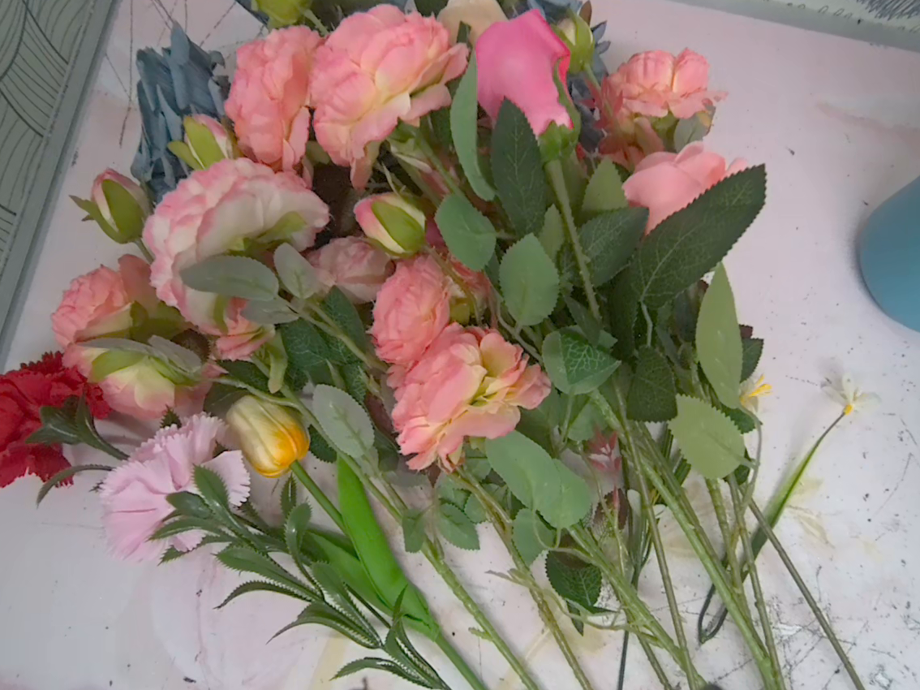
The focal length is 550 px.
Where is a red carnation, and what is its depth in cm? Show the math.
Position in the image: (9, 428)
Edge pixels: (15, 370), (55, 475)
Apparent span = √((55 − 15)² + (475 − 370)²) = 112 px
Physical span ≈ 5.3 cm
Distance from the camera = focal length × physical span / apparent span = 550 × 5.3 / 112 = 26.0 cm
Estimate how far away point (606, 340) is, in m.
0.244
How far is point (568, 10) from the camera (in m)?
0.305
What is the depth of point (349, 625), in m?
0.272
